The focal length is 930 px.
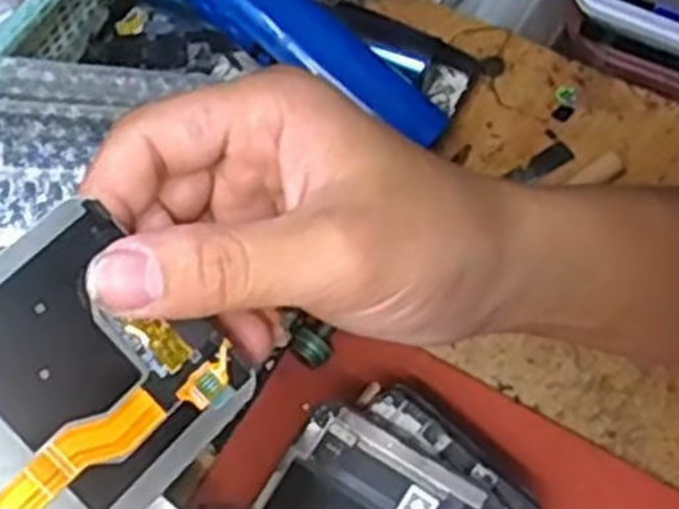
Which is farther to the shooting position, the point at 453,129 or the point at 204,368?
the point at 453,129

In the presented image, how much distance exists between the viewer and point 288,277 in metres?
0.238

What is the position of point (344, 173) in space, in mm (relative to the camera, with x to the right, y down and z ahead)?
(1, -23, 255)

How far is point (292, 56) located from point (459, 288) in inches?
7.02

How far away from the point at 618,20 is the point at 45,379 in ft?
1.110

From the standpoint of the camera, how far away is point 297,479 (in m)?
0.327

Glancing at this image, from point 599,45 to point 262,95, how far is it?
0.940 feet

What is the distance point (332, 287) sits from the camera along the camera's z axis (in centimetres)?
24.2

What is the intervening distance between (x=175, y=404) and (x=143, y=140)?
0.232 feet

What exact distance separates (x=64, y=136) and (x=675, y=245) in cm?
23.9

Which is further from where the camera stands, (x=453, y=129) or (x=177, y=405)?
(x=453, y=129)

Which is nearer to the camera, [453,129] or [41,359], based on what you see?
[41,359]

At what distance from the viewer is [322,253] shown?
23.9cm

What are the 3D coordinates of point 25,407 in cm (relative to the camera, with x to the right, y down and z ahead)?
(-7.7, 3.7, 23.3)

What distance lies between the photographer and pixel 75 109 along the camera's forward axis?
1.253 feet

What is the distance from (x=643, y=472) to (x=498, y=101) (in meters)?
0.179

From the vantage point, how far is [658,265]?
0.292 metres

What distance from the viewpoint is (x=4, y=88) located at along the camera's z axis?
0.376 meters

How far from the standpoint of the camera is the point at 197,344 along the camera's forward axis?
0.818ft

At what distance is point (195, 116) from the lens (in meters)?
0.253

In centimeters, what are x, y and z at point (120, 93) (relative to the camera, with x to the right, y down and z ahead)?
(-9.3, -6.9, 38.9)
